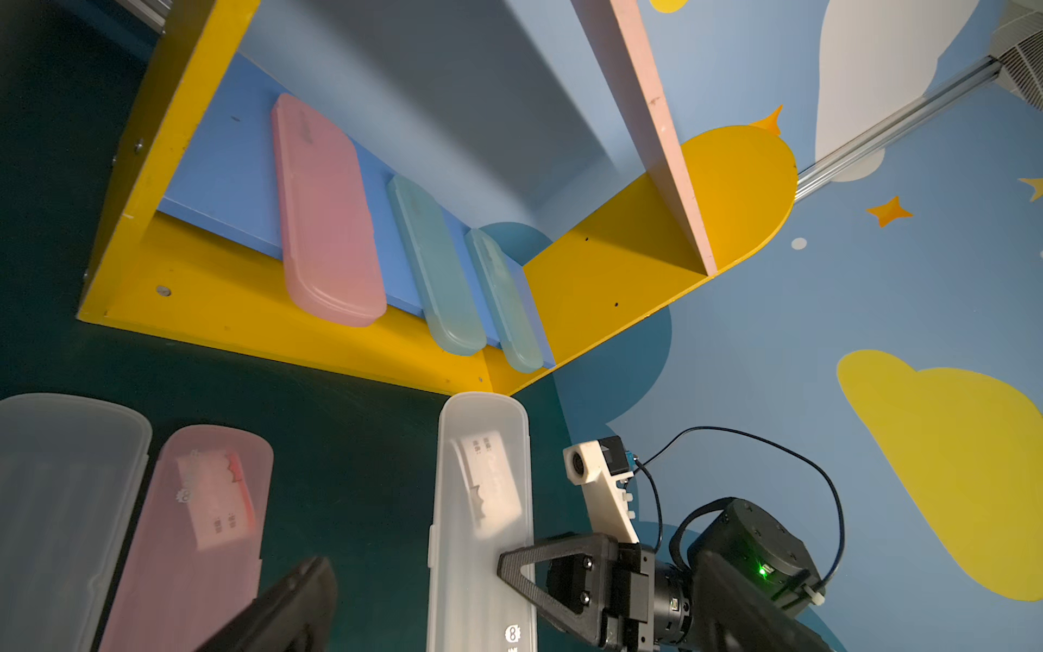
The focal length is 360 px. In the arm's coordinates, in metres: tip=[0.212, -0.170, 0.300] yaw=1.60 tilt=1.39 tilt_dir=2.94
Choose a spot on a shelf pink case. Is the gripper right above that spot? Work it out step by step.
Shelf pink case: at (331, 265)
Going straight down, the gripper lands: below the image
Gap right in the image ≈ -0.055 m
Gap up in the image ≈ 0.206 m
Image right, in the arm's axes = (cos(yaw), sin(yaw)) = (cos(1.60), sin(1.60)) = (-0.029, 1.000)
Image up, in the arm's axes = (-sin(yaw), cos(yaw)) = (-1.000, -0.029)
Move = gap right · image right + gap up · image up = -0.055 · (-0.029, 1.000) + 0.206 · (-1.000, -0.029) = (-0.204, -0.061) m
New position = tip + move = (0.212, -0.170) + (-0.204, -0.061) = (0.008, -0.231) m
Length of the move = √((-0.204)² + (-0.061)²) = 0.213 m
Lined up (within 0.02 m)? 0.213 ≥ 0.02, so no
